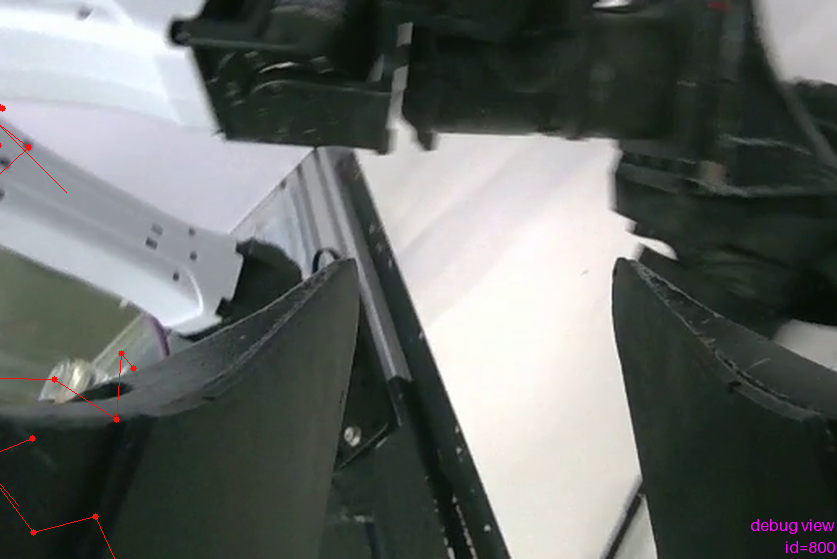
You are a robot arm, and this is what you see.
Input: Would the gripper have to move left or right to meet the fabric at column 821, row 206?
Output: right
